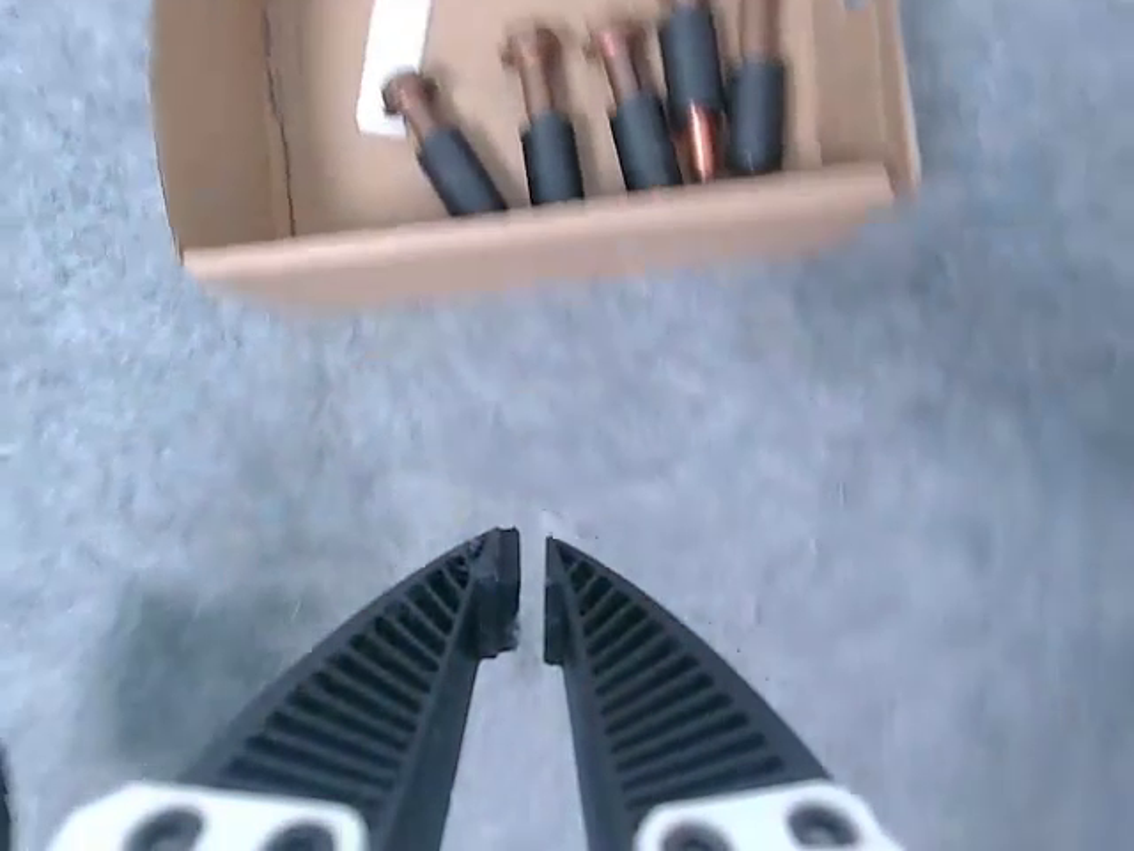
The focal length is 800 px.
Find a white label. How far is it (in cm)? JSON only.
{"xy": [403, 31], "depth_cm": 27.6}
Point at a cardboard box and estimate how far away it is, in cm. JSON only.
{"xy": [293, 208], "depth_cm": 27.9}
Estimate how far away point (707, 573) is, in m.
0.261
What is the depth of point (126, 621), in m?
0.287
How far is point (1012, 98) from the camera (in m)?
0.254
